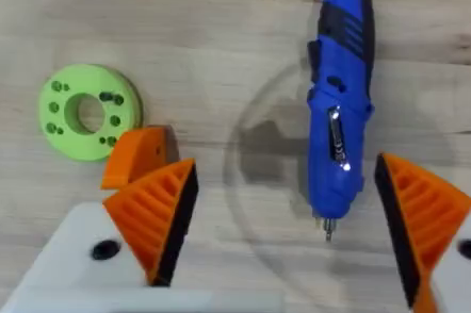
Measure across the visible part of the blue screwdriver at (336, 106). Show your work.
Actual span ≈ 5.2 cm
Edge pixels: (309, 106), (372, 107)
Span in pixels = √((372 - 309)² + (107 - 106)²) = 63 px
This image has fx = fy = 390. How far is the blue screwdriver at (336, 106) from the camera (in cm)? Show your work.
Depth = focal length × actual span / span in pixels = 390 × 5.2 / 63 = 32.2 cm
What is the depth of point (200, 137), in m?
0.366
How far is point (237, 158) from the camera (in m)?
0.366
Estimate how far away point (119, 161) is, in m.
0.295
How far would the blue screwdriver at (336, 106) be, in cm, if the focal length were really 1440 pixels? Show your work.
Depth = focal length × actual span / span in pixels = 1440 × 5.2 / 63 = 118.9 cm
